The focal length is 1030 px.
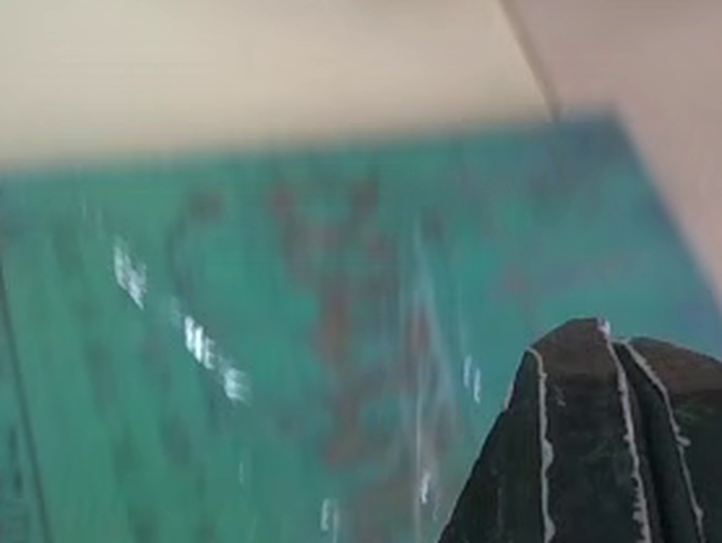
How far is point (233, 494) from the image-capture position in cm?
26.6

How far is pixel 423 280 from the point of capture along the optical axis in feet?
1.033

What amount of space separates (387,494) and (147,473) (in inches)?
2.38

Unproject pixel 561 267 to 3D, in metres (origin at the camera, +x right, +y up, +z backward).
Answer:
(0.066, 0.001, -0.333)

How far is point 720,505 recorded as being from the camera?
2.56 inches

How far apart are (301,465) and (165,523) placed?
0.118 feet

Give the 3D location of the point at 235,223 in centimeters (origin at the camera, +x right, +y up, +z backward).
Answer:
(-3.5, 1.4, -30.7)

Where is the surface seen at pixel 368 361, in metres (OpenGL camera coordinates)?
(0.003, -0.025, -0.295)

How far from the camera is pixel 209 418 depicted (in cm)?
27.5

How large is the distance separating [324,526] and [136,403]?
0.056 metres

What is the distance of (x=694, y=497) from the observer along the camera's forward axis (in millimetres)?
66

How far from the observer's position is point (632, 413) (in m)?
0.074

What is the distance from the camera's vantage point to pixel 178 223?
0.991ft

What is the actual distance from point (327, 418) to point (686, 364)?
20.9cm

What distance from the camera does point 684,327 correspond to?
33.1 cm

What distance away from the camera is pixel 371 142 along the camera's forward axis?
0.339 metres
